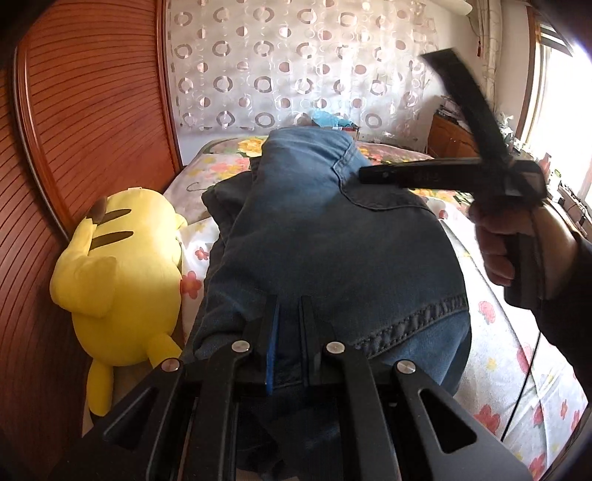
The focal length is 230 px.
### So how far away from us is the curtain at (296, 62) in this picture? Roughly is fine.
Its depth is about 131 centimeters.

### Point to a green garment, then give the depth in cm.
The camera can't see the green garment from here.

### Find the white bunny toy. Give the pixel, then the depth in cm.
I don't see any white bunny toy in this image.

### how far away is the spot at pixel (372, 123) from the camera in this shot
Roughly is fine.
Close to 167 centimeters.

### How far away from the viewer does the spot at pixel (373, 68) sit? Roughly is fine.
It's roughly 133 centimeters from the lens.

